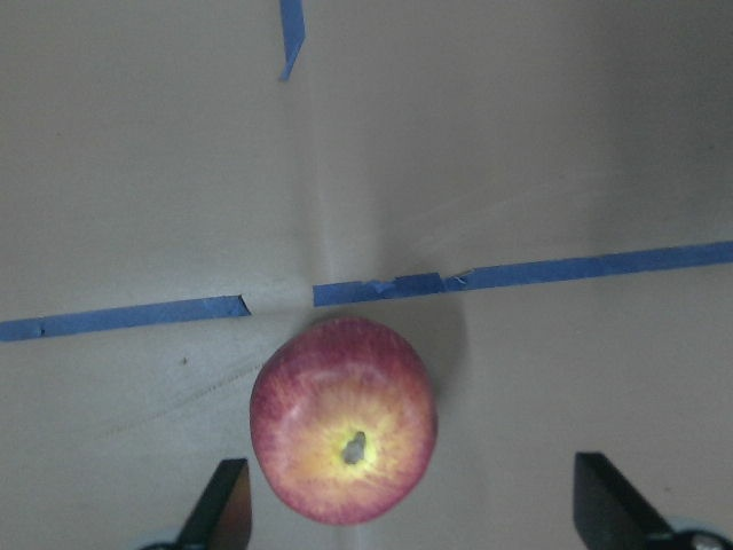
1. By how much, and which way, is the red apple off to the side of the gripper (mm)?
20 mm left
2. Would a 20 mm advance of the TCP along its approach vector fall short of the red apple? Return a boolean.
true
